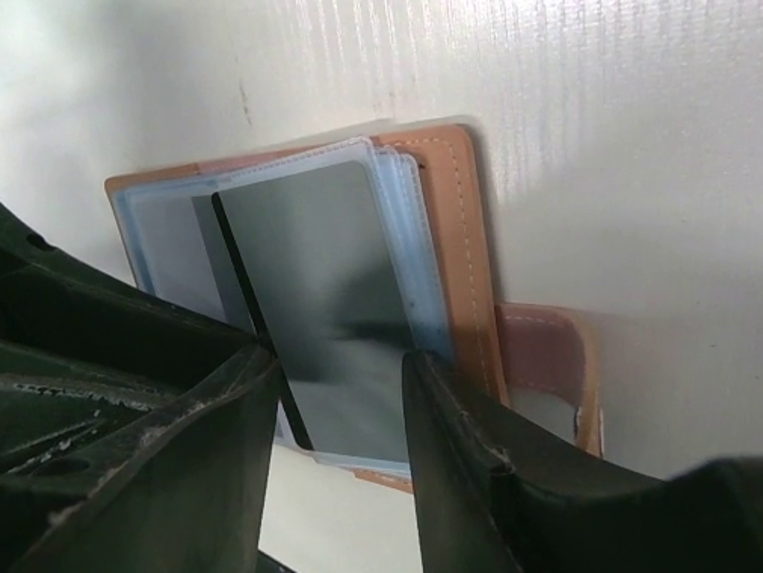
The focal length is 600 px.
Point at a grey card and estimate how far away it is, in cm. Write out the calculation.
Pixel: (310, 236)
Edge pixels: (291, 176), (371, 457)
Apparent size = sqrt((371 - 291)**2 + (457 - 176)**2) = 292 px
Actual size ~ 8.4 cm
Depth = focal length * actual size / apparent size = 600 * 8.4 / 292 = 17.3 cm
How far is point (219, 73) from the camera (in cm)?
17.1
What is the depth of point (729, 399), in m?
0.110
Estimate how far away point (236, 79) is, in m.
0.167
